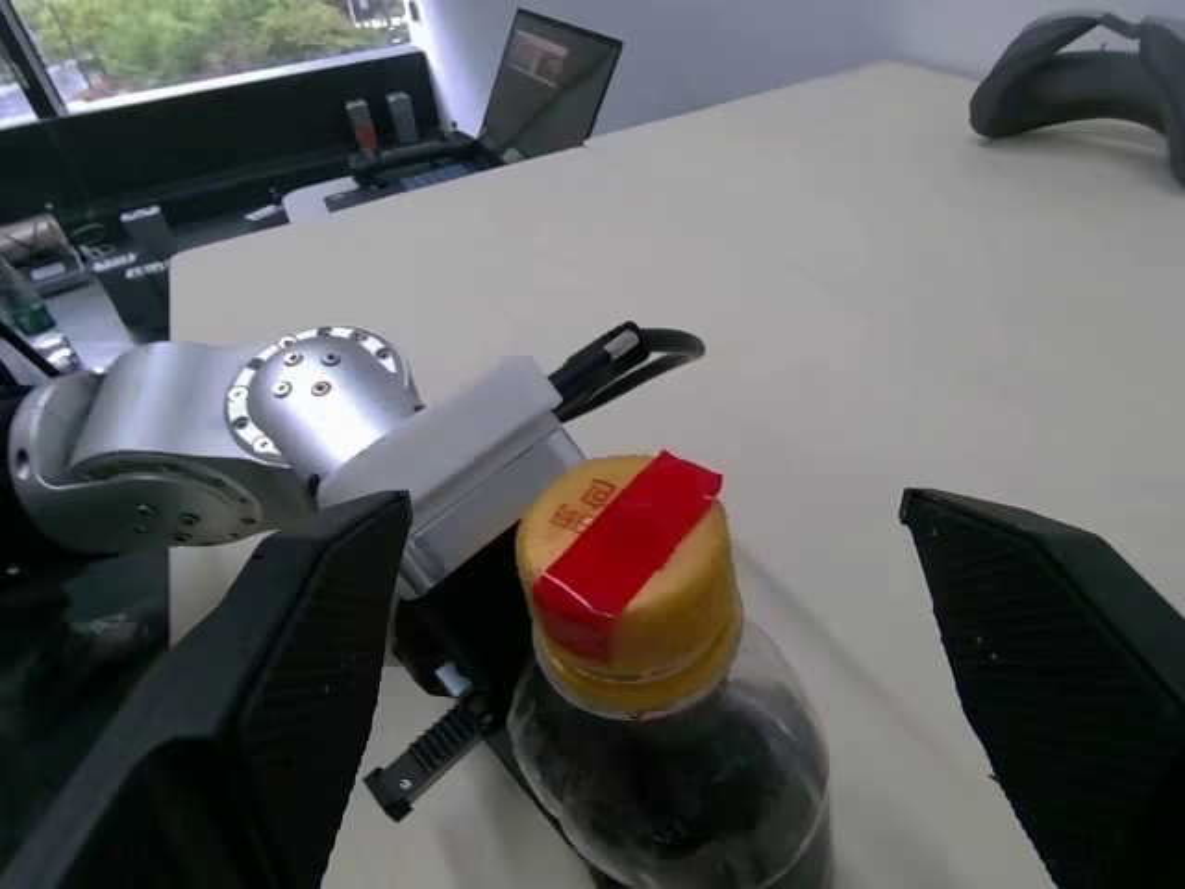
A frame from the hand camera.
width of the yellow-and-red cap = 2.8 cm.
